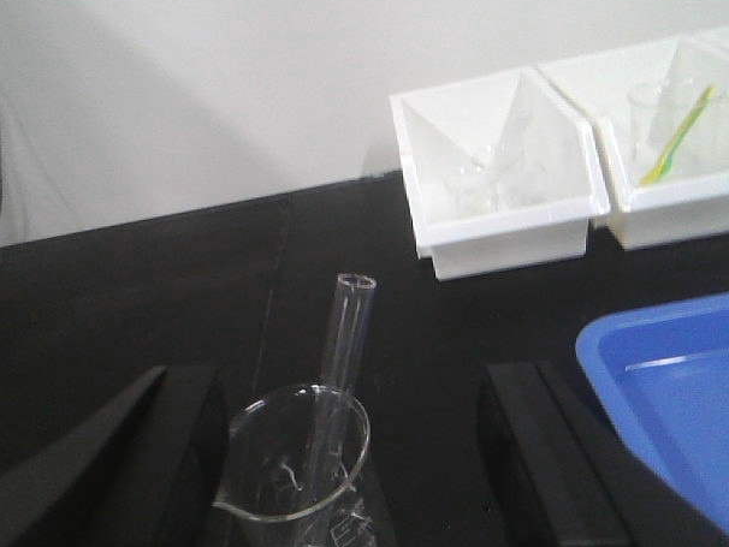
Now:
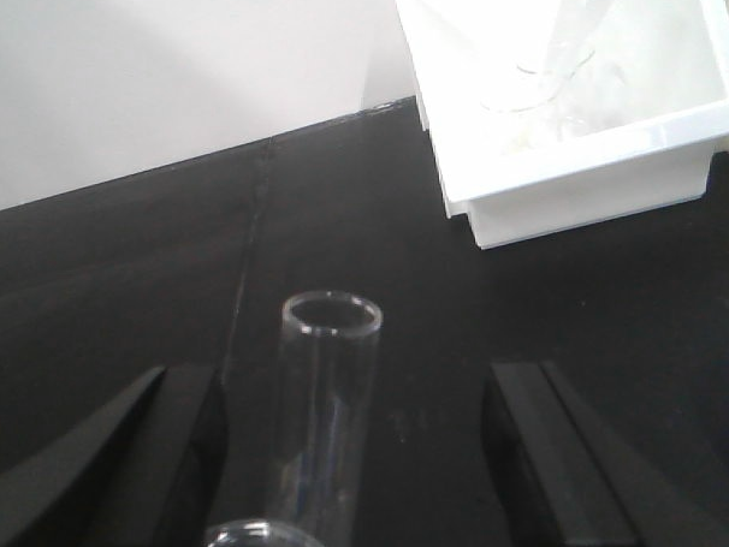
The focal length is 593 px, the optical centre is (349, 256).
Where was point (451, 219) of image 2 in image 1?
[421, 260]
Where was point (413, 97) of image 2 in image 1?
[400, 171]
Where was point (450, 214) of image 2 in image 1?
[420, 256]
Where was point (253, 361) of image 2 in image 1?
[280, 345]
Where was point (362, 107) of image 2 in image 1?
[362, 175]
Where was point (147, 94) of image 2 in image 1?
[199, 154]
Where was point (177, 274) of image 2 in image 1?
[222, 288]
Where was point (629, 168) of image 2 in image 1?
[534, 234]
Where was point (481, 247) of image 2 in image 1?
[439, 280]
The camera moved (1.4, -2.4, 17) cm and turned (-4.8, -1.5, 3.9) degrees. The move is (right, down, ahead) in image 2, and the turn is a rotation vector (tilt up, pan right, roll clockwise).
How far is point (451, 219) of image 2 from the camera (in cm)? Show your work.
Same point in image 1: (421, 260)
Lens distortion: small
Without the rotation = (421, 260) rotated by (4.8, 1.5, -3.9) degrees = (435, 205)
Parallax in x = 435 - 451 = -16 px
Pixels from centre = 435 - 349 = 86 px
Depth = (focal length · move right - pixels from centre · move ahead) / parallax = (593 · 1.4 - 86 · 17) / (-16) = (830.2 - 1462) / (-16) = -631.8 / (-16) = 39.5 cm
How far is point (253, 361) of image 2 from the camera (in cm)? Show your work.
Same point in image 1: (280, 345)
Lens distortion: small
Without the rotation = (280, 345) rotated by (4.8, 1.5, -3.9) degrees = (301, 298)
Parallax in y = 298 - 361 = -63 px
Pixels from centre = 298 - 256 = 42 px
Depth = (focal length · move down - pixels from centre · move ahead) / parallax = (593 · (-2.4) - 42 · 17) / (-63) = (-1423.2 - 714) / (-63) = -2137.2 / (-63) = 33.9 cm
